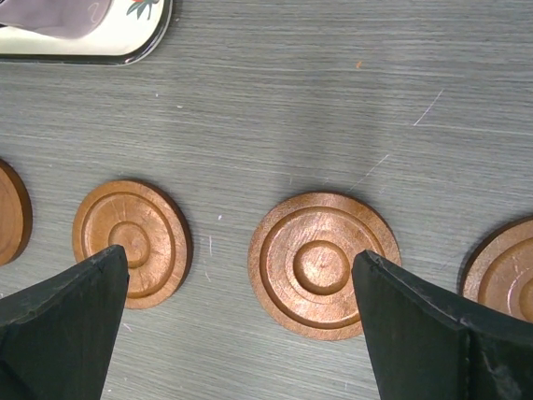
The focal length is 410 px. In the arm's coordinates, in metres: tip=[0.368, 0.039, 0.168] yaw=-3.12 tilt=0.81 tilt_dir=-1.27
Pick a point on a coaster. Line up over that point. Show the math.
Coaster: at (311, 236)
Where the gripper would land: (299, 214)
Offset right in the image ≈ 0.009 m
Offset up in the image ≈ -0.016 m
Image right, in the arm's axes = (cos(yaw), sin(yaw)) = (cos(-3.12), sin(-3.12)) = (-1.000, -0.022)
Image up, in the arm's axes = (-sin(yaw), cos(yaw)) = (0.022, -1.000)
Move = offset right × image right + offset up × image up = 0.009 × (-1.000, -0.022) + (-0.016) × (0.022, -1.000) = (-0.009, 0.016) m
New position = tip + move = (0.368, 0.039) + (-0.009, 0.016) = (0.359, 0.055) m
Length of the move = √((-0.009)² + 0.016²) = 0.018 m
Lined up before the move (within 0.02 m)? 0.018 < 0.02, so yes
